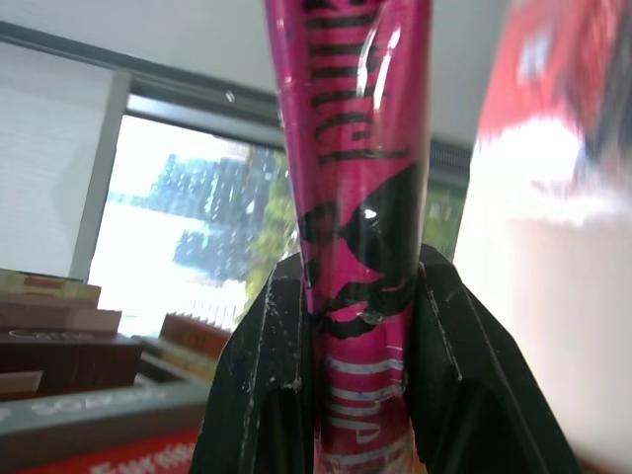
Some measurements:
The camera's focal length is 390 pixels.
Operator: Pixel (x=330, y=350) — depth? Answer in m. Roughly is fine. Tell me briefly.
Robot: Its depth is about 0.06 m.
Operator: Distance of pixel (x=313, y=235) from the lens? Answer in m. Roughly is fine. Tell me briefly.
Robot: The camera is 0.06 m from pixel (x=313, y=235).
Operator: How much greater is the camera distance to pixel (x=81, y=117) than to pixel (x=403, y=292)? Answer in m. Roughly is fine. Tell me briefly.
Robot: It's 0.82 m farther away.
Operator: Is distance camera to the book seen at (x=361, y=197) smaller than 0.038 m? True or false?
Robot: false
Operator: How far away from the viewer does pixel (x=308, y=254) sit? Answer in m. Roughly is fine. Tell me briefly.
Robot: It's 0.06 m away.
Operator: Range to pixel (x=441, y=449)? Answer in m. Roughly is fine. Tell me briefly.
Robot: Its depth is about 0.06 m.
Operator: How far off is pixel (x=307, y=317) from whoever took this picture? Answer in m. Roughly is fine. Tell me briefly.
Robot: About 0.06 m.
